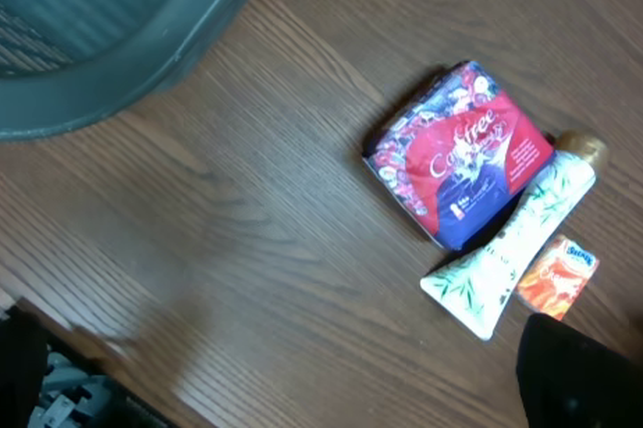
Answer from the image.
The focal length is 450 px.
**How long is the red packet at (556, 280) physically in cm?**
Around 7.5 cm

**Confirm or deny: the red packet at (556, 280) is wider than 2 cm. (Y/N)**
Y

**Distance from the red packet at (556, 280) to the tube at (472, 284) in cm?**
Around 9.3 cm

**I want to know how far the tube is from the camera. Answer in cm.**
Around 40.4 cm

